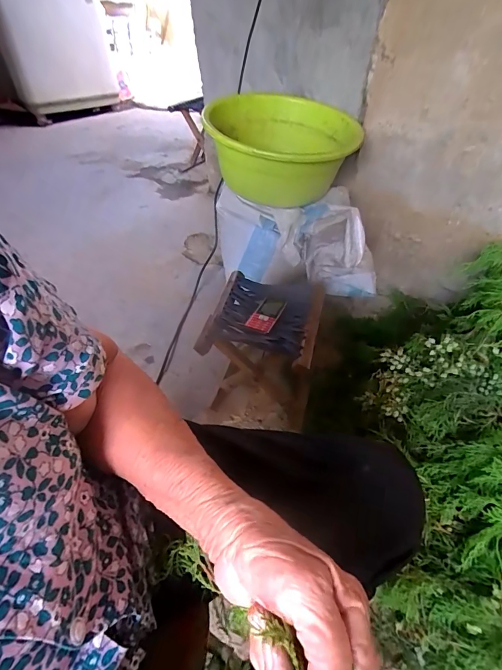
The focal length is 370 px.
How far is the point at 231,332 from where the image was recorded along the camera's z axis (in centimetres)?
75.5

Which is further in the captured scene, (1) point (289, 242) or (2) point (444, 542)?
(1) point (289, 242)

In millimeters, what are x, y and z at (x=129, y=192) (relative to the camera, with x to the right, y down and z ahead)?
(-617, -723, 1856)

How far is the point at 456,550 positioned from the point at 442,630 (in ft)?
0.367

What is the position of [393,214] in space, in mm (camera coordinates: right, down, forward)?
(430, -364, 1107)

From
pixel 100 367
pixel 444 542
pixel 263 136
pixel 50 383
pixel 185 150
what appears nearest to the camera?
pixel 50 383

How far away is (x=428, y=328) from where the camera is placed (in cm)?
90.6

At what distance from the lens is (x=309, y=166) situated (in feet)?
3.015

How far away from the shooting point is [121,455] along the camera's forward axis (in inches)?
10.79

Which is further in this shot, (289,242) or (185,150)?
(185,150)

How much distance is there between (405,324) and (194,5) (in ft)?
4.679

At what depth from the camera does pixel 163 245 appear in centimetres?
149.7

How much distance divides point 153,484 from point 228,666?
15.5 cm

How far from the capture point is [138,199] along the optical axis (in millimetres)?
1754

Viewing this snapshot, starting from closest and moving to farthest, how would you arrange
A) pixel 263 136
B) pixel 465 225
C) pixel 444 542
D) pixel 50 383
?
pixel 50 383 < pixel 444 542 < pixel 465 225 < pixel 263 136

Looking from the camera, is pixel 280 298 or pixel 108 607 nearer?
pixel 108 607

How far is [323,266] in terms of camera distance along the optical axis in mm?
909

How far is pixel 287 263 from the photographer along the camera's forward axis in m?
1.074

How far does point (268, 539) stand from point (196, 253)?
128.2 cm

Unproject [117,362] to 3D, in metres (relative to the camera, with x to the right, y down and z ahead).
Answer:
(-0.117, 0.024, 0.322)

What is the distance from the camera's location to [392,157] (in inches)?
45.53

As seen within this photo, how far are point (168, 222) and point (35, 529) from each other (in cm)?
149.2

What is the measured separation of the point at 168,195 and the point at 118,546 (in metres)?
1.735
